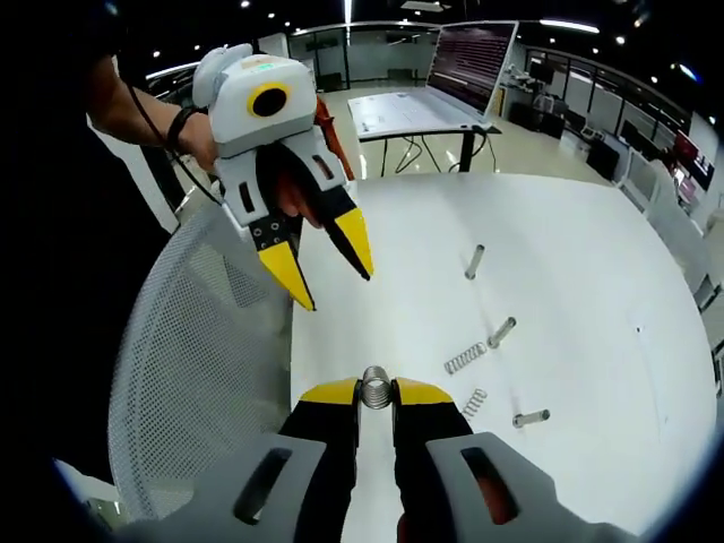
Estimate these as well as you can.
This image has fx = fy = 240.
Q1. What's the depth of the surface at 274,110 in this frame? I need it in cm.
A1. Approx. 11.8 cm

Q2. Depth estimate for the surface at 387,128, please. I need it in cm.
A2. Approx. 36.5 cm

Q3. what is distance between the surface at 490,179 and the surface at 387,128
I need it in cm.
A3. Approx. 29.3 cm

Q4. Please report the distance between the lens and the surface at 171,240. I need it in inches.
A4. Approx. 7.3 in

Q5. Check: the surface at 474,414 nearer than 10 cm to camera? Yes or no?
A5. No

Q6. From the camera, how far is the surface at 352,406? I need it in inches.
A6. Approx. 3.2 in

